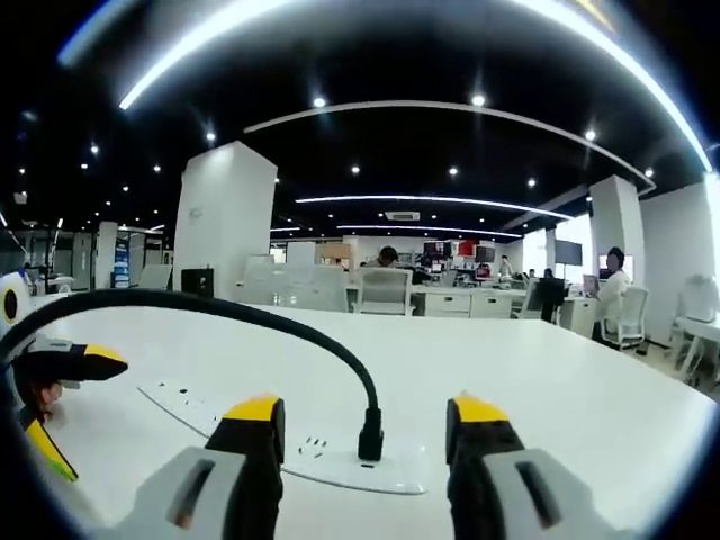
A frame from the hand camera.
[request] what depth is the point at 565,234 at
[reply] I'd estimate 4.293 m.
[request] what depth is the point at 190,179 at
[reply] I'd estimate 2.363 m.
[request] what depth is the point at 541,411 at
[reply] I'd estimate 0.177 m.
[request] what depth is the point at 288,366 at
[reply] I'd estimate 0.316 m.
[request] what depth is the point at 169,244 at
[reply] I'd estimate 2.475 m.
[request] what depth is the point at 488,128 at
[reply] I'd estimate 2.394 m.
